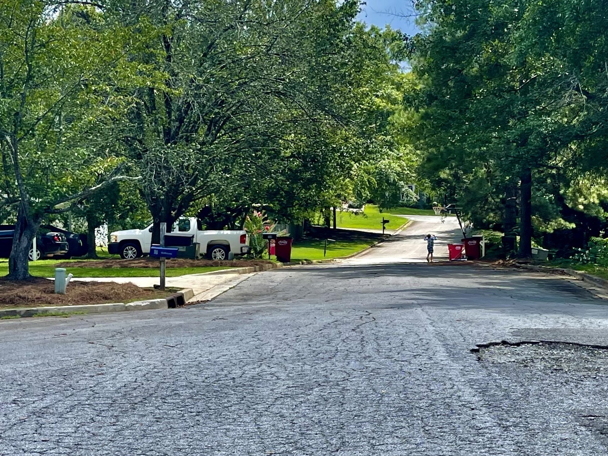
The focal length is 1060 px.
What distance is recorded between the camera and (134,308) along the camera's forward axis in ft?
62.6

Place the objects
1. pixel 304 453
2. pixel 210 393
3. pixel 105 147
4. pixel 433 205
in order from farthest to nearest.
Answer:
1. pixel 433 205
2. pixel 105 147
3. pixel 210 393
4. pixel 304 453

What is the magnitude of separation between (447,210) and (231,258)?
2605cm

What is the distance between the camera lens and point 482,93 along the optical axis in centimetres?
4016

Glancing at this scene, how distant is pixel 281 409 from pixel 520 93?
3262 cm

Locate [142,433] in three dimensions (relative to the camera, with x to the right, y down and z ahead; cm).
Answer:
(-104, 133, 699)

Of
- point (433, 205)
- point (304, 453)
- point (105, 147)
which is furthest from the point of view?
point (433, 205)

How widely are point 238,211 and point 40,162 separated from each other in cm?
2633

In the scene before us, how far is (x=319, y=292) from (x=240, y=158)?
1502 centimetres

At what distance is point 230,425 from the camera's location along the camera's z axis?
7.19 m

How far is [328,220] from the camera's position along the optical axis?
3140 inches

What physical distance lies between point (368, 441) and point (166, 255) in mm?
31591

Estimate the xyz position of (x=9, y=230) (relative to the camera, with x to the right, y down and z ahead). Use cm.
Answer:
(-1026, 9, 3849)

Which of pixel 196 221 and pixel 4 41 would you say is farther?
pixel 196 221

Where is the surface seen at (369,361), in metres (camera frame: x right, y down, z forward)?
(0.63, 1.27, 10.07)

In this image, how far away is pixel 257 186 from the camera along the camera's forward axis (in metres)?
39.4

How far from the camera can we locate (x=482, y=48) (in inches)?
1558

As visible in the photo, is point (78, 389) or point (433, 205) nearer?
point (78, 389)

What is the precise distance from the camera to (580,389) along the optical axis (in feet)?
27.0

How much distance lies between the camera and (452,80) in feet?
136

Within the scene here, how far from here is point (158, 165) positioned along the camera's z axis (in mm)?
33974

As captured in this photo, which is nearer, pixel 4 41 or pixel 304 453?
pixel 304 453

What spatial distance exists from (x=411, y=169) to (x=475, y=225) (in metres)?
5.50
